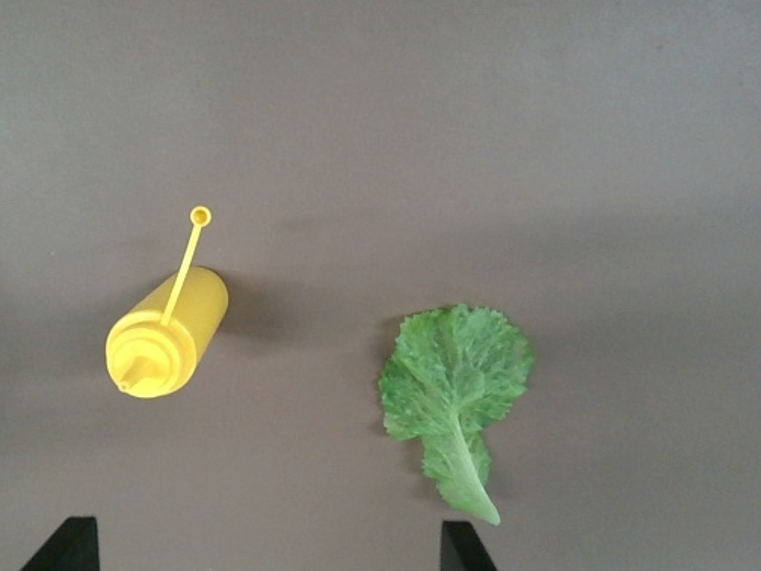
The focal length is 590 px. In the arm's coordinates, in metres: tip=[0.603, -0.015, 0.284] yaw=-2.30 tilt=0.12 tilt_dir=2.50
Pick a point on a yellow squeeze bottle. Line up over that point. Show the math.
Yellow squeeze bottle: at (156, 345)
Going straight down, the gripper lands at: (290, 313)
Offset right in the image ≈ -0.063 m
Offset up in the image ≈ 0.018 m, after correcting for the viewing angle (in raw pixels, the point is below the landing spot)
Image right, in the arm's axes = (cos(yaw), sin(yaw)) = (cos(-2.30), sin(-2.30)) = (-0.666, -0.746)
Image up, in the arm's axes = (-sin(yaw), cos(yaw)) = (0.746, -0.666)
Move = offset right × image right + offset up × image up = -0.063 × (-0.666, -0.746) + 0.018 × (0.746, -0.666) = (0.055, 0.035) m
New position = tip + move = (0.603, -0.015) + (0.055, 0.035) = (0.658, 0.020) m
Length of the move = √(0.055² + 0.035²) = 0.065 m
Lined up already (within 0.02 m)? 0.065 ≥ 0.02, so no
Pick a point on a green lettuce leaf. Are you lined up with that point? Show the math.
Green lettuce leaf: at (458, 364)
Going straight down, the gripper lands at: (290, 313)
Offset right in the image ≈ 0.125 m
Offset up in the image ≈ -0.038 m
Image right, in the arm's axes = (cos(yaw), sin(yaw)) = (cos(-2.30), sin(-2.30)) = (-0.666, -0.746)
Image up, in the arm's axes = (-sin(yaw), cos(yaw)) = (0.746, -0.666)
Move = offset right × image right + offset up × image up = 0.125 × (-0.666, -0.746) + (-0.038) × (0.746, -0.666) = (-0.112, -0.068) m
New position = tip + move = (0.603, -0.015) + (-0.112, -0.068) = (0.491, -0.083) m
Length of the move = √((-0.112)² + (-0.068)²) = 0.131 m
Lined up (within 0.02 m)? 0.131 ≥ 0.02, so no
